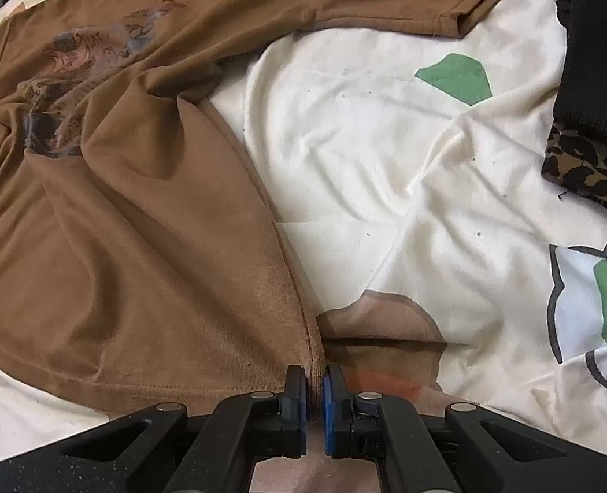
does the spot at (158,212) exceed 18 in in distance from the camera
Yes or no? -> no
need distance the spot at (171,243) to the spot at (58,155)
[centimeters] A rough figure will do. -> 18 cm
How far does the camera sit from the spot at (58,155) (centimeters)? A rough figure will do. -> 33 cm
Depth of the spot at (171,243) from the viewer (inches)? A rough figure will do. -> 10 in
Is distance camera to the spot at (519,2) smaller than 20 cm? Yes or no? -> no
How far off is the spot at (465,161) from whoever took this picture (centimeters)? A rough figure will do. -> 22 cm
